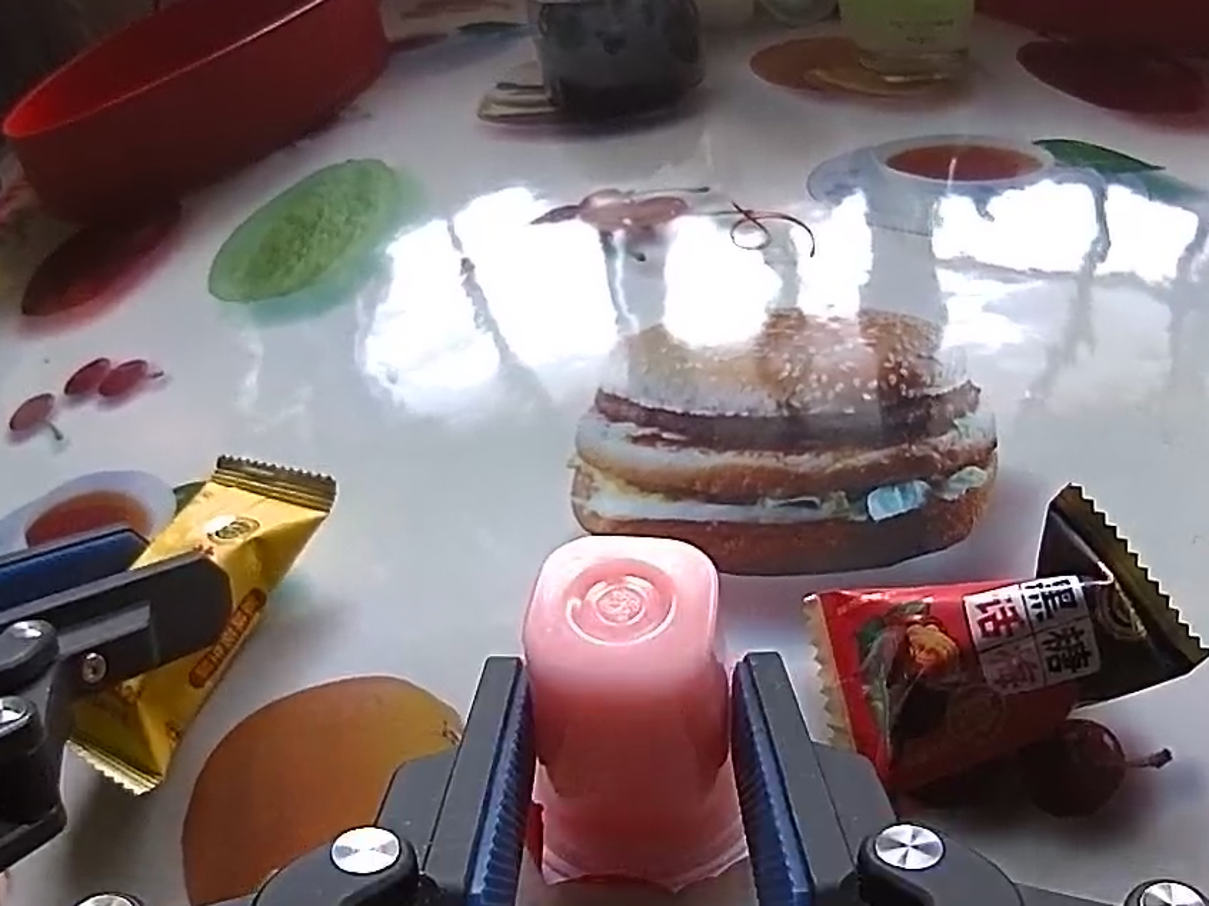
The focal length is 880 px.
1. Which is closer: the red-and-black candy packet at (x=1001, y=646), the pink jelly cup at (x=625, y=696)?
pink jelly cup
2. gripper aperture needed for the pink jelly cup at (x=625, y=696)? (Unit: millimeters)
25
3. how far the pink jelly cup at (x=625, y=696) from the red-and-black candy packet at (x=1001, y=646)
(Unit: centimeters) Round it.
6
